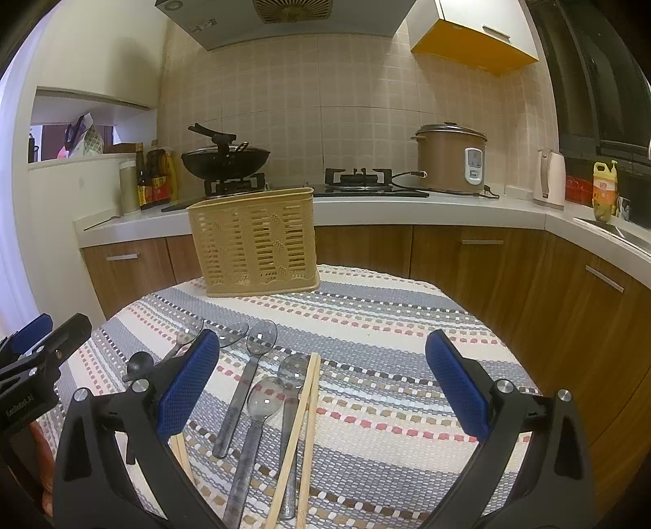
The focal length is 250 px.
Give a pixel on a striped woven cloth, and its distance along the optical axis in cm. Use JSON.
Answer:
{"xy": [386, 325], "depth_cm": 28.7}

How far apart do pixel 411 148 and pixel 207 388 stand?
1.148m

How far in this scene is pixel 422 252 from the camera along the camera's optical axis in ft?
1.866

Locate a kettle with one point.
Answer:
(551, 179)

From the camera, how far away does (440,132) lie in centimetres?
69.3

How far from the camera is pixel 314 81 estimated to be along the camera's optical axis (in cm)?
88.7

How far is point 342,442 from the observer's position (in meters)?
0.156

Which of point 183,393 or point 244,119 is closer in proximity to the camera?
point 183,393

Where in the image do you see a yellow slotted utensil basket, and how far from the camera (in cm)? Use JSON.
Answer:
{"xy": [254, 242], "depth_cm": 34.4}

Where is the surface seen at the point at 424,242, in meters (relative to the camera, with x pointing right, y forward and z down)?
(0.237, 0.559, -0.052)

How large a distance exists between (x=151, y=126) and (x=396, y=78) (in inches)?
47.23

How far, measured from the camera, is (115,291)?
0.590 meters

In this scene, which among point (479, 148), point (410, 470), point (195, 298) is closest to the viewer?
point (410, 470)

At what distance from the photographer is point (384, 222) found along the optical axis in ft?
1.715

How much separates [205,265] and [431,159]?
0.779 m

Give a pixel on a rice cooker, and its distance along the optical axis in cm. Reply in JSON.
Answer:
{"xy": [452, 158], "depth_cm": 70.3}

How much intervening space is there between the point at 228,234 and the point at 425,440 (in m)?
0.336

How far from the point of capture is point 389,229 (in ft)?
1.786

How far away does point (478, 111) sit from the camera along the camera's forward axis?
35.84 inches

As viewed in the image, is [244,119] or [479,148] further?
[244,119]

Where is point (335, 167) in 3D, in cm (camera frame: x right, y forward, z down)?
(4.9, 103.8, -42.5)
